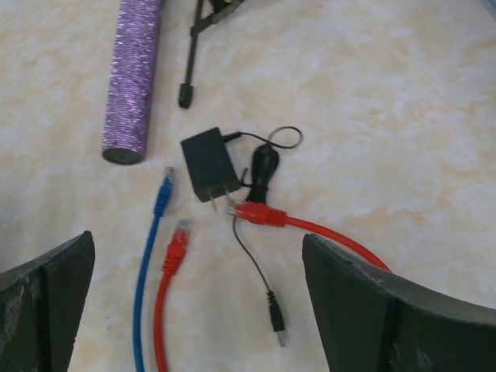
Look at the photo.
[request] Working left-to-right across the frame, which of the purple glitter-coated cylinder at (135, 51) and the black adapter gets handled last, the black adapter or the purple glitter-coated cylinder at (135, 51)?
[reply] the black adapter
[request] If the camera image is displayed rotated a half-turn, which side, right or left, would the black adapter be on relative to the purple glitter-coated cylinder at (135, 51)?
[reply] left
